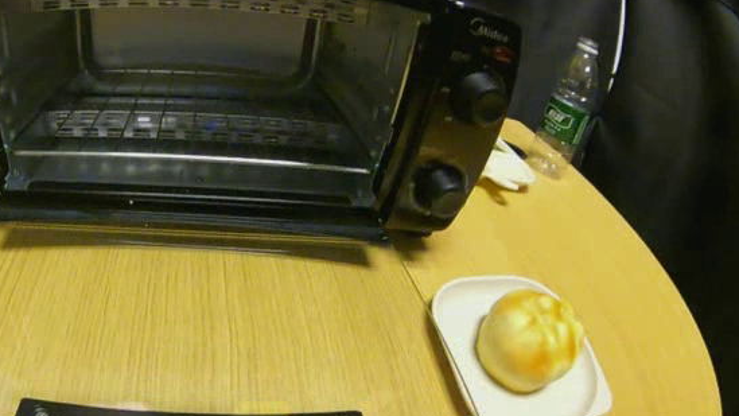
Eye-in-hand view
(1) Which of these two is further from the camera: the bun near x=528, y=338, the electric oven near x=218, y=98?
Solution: electric oven
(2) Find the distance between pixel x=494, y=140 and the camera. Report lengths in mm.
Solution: 282
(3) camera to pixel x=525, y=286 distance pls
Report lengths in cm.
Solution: 31.9
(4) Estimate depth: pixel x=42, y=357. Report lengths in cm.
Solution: 15.3
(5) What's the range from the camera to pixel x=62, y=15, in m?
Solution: 0.259
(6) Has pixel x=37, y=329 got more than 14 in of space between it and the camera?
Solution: No
